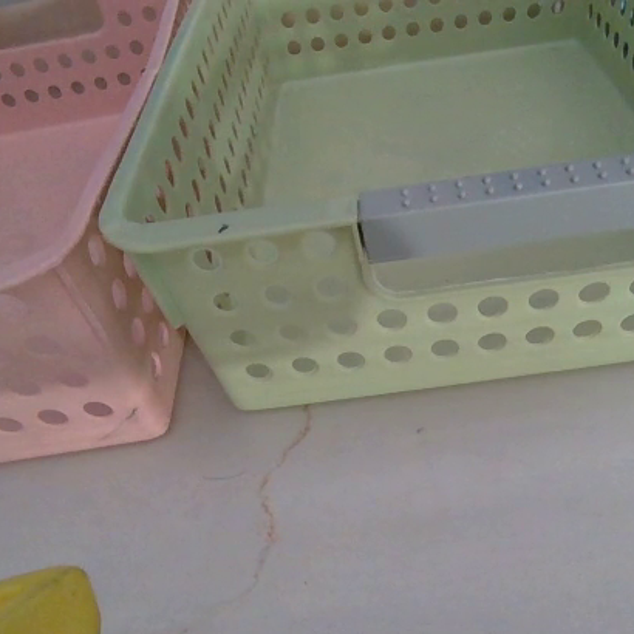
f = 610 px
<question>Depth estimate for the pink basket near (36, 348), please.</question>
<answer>164 mm</answer>
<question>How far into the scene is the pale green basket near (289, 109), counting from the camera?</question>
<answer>362 mm</answer>
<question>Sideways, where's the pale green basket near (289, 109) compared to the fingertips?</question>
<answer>Left: 63 mm</answer>
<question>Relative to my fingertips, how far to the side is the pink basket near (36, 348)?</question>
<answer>Left: 98 mm</answer>
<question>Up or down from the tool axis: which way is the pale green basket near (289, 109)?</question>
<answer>Up</answer>
